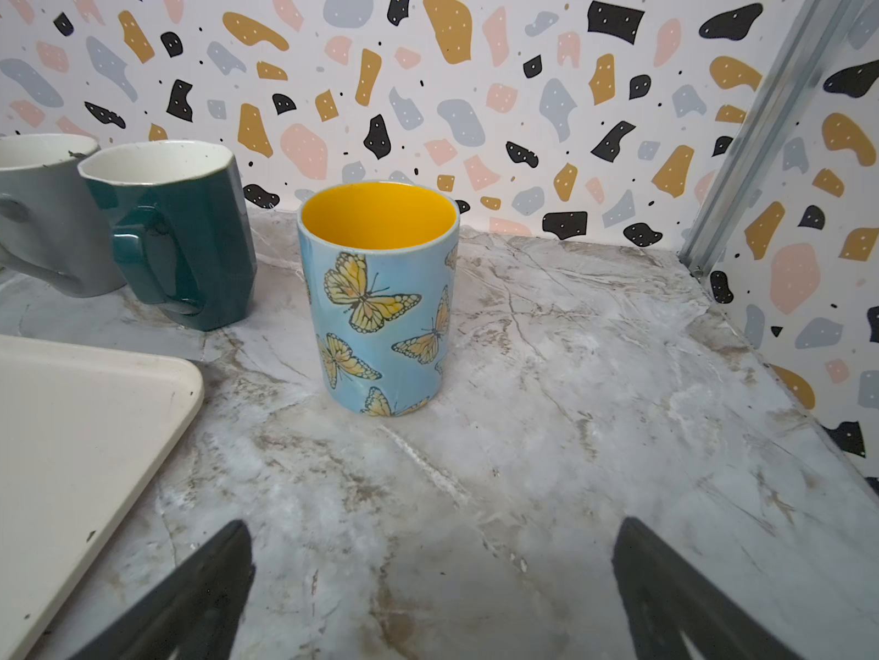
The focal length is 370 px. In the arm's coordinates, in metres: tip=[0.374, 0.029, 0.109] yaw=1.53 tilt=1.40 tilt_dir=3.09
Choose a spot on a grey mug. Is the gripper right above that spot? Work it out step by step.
Grey mug: at (29, 210)
Spot straight below the gripper: (419, 659)
Error right in the picture: about -0.280 m
Error up in the picture: about 0.198 m
Picture right, in the arm's axes = (cos(yaw), sin(yaw)) = (cos(1.53), sin(1.53)) = (0.041, 0.999)
Picture up, in the arm's axes = (-sin(yaw), cos(yaw)) = (-0.999, 0.041)
Move = error right * picture right + error up * picture up = -0.280 * (0.041, 0.999) + 0.198 * (-0.999, 0.041) = (-0.209, -0.272) m
New position = tip + move = (0.374, 0.029) + (-0.209, -0.272) = (0.165, -0.243) m
Distance to move = sqrt((-0.209)^2 + (-0.272)^2) = 0.343 m
Lined up (within 0.02 m)? 0.343 >= 0.02, so no
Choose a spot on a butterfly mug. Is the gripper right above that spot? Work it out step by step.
Butterfly mug: at (379, 297)
Spot straight below the gripper: (419, 659)
Error right in the picture: about -0.028 m
Error up in the picture: about 0.103 m
Picture right, in the arm's axes = (cos(yaw), sin(yaw)) = (cos(1.53), sin(1.53)) = (0.041, 0.999)
Picture up, in the arm's axes = (-sin(yaw), cos(yaw)) = (-0.999, 0.041)
Move = error right * picture right + error up * picture up = -0.028 * (0.041, 0.999) + 0.103 * (-0.999, 0.041) = (-0.104, -0.024) m
New position = tip + move = (0.374, 0.029) + (-0.104, -0.024) = (0.270, 0.005) m
Distance to move = sqrt((-0.104)^2 + (-0.024)^2) = 0.107 m
Lined up (within 0.02 m)? 0.107 >= 0.02, so no
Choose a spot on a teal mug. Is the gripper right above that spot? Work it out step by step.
Teal mug: at (183, 234)
Spot straight below the gripper: (419, 659)
Error right in the picture: about -0.160 m
Error up in the picture: about 0.171 m
Picture right, in the arm's axes = (cos(yaw), sin(yaw)) = (cos(1.53), sin(1.53)) = (0.041, 0.999)
Picture up, in the arm's axes = (-sin(yaw), cos(yaw)) = (-0.999, 0.041)
Move = error right * picture right + error up * picture up = -0.160 * (0.041, 0.999) + 0.171 * (-0.999, 0.041) = (-0.177, -0.153) m
New position = tip + move = (0.374, 0.029) + (-0.177, -0.153) = (0.197, -0.124) m
Distance to move = sqrt((-0.177)^2 + (-0.153)^2) = 0.234 m
Lined up (within 0.02 m)? 0.234 >= 0.02, so no
